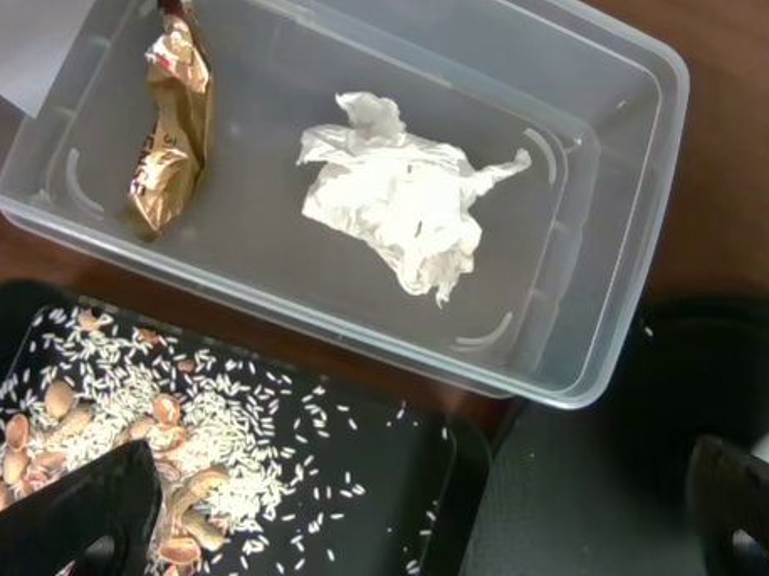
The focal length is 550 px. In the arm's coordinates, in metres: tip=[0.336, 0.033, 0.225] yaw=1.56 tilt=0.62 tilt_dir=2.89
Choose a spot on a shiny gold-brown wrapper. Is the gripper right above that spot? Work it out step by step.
Shiny gold-brown wrapper: pixel (172, 131)
Spot straight below the gripper: (357, 387)
Offset right in the image ≈ -0.104 m
Offset up in the image ≈ 0.137 m
Image right, in the arm's axes = (cos(yaw), sin(yaw)) = (cos(1.56), sin(1.56)) = (0.011, 1.000)
Image up, in the arm's axes = (-sin(yaw), cos(yaw)) = (-1.000, 0.011)
Move = offset right * image right + offset up * image up = -0.104 * (0.011, 1.000) + 0.137 * (-1.000, 0.011) = (-0.138, -0.102) m
New position = tip + move = (0.336, 0.033) + (-0.138, -0.102) = (0.198, -0.069) m
Distance to move = sqrt((-0.138)^2 + (-0.102)^2) = 0.172 m
Lined up (within 0.02 m)? 0.172 >= 0.02, so no
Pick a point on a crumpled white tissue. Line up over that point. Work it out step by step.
Crumpled white tissue: pixel (402, 209)
Spot straight below the gripper: (357, 387)
Offset right in the image ≈ 0.019 m
Offset up in the image ≈ 0.098 m
Image right, in the arm's axes = (cos(yaw), sin(yaw)) = (cos(1.56), sin(1.56)) = (0.011, 1.000)
Image up, in the arm's axes = (-sin(yaw), cos(yaw)) = (-1.000, 0.011)
Move = offset right * image right + offset up * image up = 0.019 * (0.011, 1.000) + 0.098 * (-1.000, 0.011) = (-0.098, 0.020) m
New position = tip + move = (0.336, 0.033) + (-0.098, 0.020) = (0.238, 0.053) m
Distance to move = sqrt((-0.098)^2 + 0.020^2) = 0.100 m
Lined up before moving (within 0.02 m)? 0.100 >= 0.02, so no
